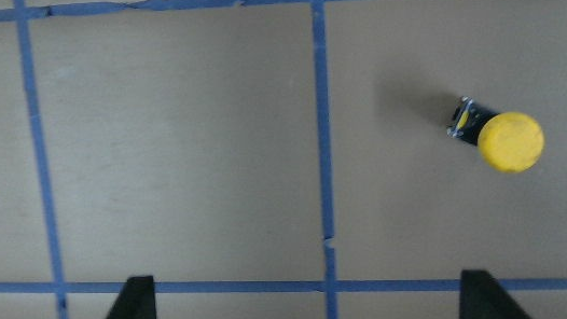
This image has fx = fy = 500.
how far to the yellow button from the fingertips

About 21.2 cm.

